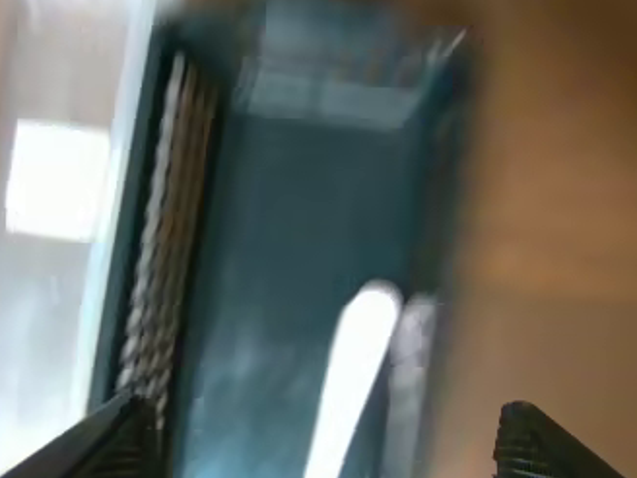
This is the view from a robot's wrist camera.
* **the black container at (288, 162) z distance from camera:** 326 mm
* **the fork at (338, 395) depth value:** 324 mm
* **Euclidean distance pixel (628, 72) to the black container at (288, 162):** 179 mm
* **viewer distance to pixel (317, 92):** 326 mm
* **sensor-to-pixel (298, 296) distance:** 325 mm
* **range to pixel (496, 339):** 321 mm
